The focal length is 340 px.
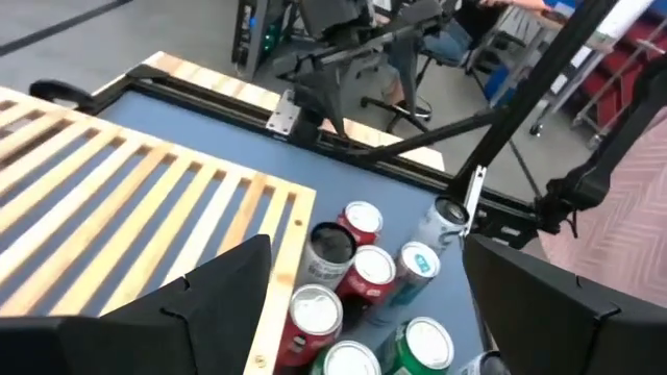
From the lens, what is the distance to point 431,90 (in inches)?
136.22

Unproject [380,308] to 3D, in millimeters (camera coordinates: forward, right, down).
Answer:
(468, 61, 164)

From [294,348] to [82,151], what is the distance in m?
0.28

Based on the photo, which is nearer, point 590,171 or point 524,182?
point 590,171

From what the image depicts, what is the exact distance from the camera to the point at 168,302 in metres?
0.06

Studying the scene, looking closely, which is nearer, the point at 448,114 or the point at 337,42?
the point at 337,42

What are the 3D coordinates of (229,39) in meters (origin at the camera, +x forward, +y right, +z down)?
(2.803, -0.895, -1.271)

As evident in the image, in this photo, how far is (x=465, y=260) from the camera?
0.354 ft

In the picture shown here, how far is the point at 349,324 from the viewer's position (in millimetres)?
458

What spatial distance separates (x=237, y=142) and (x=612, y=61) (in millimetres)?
5012

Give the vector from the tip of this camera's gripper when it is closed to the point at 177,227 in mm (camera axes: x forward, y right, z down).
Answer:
(186, -150, 13)

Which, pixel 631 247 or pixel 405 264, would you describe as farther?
pixel 631 247

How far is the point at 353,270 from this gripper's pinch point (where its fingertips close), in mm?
293

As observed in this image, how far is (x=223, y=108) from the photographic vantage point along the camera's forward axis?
69.8 cm

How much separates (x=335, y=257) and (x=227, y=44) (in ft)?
9.29

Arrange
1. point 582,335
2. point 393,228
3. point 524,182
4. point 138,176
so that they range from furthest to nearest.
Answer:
point 524,182 → point 393,228 → point 138,176 → point 582,335

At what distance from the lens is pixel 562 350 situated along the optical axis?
0.07 meters

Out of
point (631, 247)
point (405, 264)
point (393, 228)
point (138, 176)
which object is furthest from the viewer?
point (631, 247)

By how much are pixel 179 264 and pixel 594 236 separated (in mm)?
1925

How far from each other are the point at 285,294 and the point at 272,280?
0.053 feet

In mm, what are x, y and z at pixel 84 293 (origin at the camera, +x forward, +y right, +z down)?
(232, -175, 71)

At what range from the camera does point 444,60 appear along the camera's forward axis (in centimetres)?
213.3

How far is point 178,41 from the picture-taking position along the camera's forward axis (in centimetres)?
247.9

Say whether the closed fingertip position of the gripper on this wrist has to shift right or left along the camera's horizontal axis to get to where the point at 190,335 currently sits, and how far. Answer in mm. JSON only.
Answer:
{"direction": "left", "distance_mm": 36}

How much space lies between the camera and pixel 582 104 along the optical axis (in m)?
4.28

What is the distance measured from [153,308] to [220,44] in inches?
118.92

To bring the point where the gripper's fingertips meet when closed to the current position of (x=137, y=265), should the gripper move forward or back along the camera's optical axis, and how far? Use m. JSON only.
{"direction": "forward", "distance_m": 0.149}
